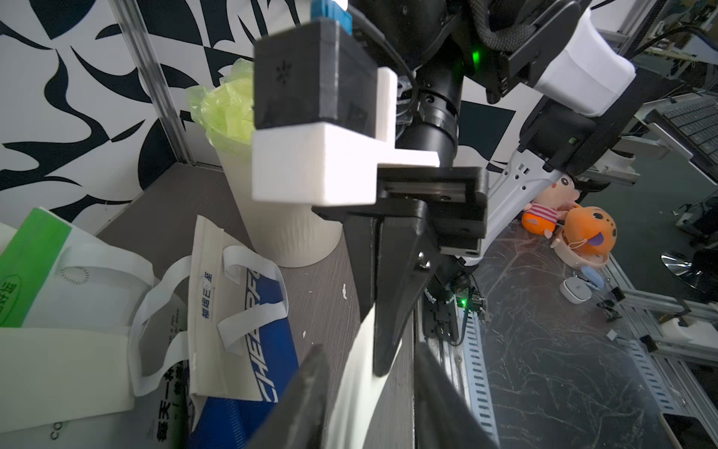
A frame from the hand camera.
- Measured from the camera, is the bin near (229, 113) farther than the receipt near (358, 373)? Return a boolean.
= true
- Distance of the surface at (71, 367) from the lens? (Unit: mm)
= 222
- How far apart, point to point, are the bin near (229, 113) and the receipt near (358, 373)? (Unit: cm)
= 46.3
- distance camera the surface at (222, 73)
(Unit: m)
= 0.624
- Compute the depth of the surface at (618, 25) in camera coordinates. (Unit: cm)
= 47.6
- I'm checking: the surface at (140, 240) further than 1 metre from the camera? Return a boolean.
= false
